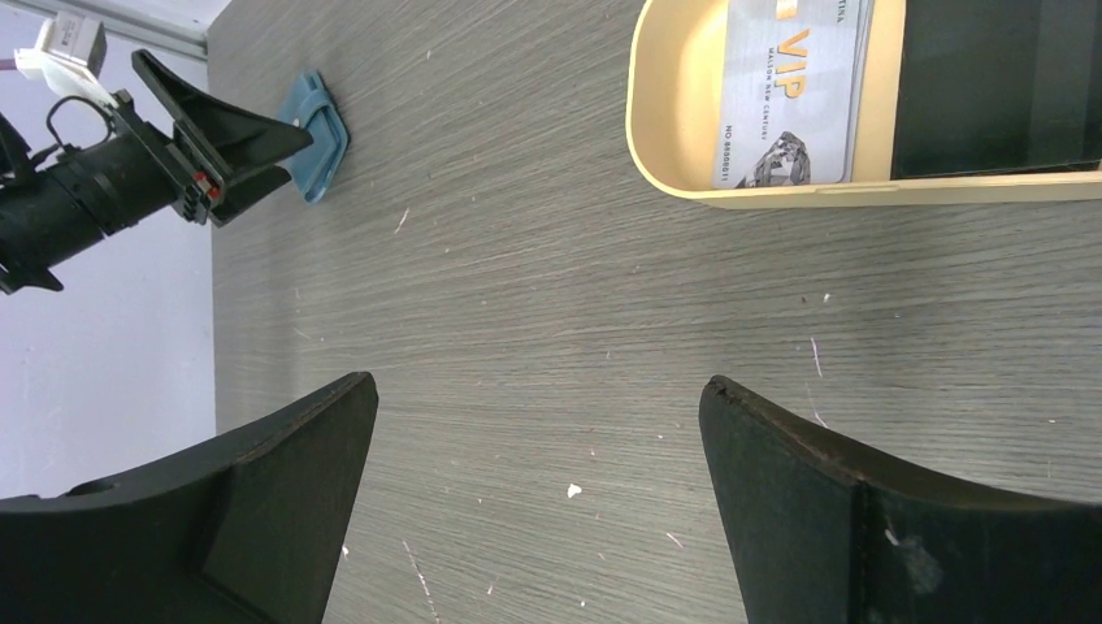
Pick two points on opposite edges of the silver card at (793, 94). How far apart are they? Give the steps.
Actual size ≈ 5.4 cm
Edge pixels: (723, 87), (853, 100)
Size in pixels = √((853 - 723)² + (100 - 87)²) = 131 px
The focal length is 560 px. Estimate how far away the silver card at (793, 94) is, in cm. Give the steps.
Distance from the camera = focal length · actual size / size in pixels = 560 · 5.4 / 131 = 23.1 cm
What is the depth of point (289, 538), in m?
0.100
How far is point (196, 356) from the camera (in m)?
0.758
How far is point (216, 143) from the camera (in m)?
0.403
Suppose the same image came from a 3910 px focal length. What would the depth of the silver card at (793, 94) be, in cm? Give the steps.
Distance from the camera = focal length · actual size / size in pixels = 3910 · 5.4 / 131 = 161.2 cm
